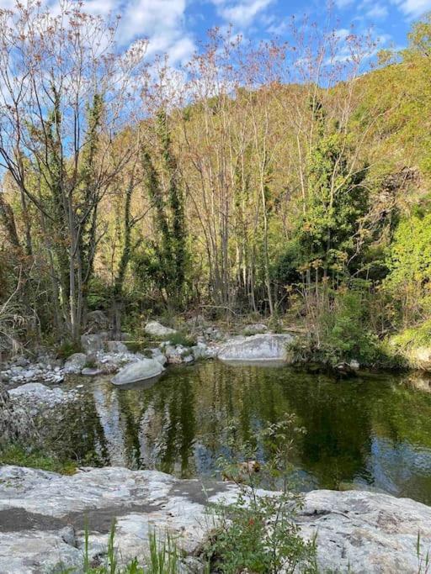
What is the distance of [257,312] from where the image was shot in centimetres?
1792

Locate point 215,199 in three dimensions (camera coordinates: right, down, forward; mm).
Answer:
(-21, -4395, 20453)

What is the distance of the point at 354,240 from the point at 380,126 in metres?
5.32

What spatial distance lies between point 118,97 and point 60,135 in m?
2.42

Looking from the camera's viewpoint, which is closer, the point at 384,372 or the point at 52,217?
the point at 384,372

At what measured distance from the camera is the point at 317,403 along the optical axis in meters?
8.86

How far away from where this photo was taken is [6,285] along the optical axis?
12047mm

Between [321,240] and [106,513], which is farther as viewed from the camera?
[321,240]

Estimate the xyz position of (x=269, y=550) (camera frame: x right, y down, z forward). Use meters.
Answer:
(0.25, 1.23, 1.90)

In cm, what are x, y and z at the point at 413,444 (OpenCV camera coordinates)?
(326, 261, 671)

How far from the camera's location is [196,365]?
42.4 feet

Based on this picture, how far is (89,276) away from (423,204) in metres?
12.6

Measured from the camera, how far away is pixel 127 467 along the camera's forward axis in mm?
6141

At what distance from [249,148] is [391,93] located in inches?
268

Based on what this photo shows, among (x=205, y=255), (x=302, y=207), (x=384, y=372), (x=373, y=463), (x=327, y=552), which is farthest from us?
(x=205, y=255)

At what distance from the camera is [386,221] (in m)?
15.8

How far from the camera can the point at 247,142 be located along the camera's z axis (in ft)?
62.0

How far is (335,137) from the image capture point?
1484 cm

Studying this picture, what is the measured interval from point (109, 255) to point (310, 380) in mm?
14356

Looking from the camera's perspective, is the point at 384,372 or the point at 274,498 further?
the point at 384,372

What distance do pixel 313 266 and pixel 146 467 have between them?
420 inches

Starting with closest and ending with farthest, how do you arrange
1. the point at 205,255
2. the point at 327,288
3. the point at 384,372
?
the point at 384,372
the point at 327,288
the point at 205,255

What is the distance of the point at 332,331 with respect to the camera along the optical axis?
11.8 metres
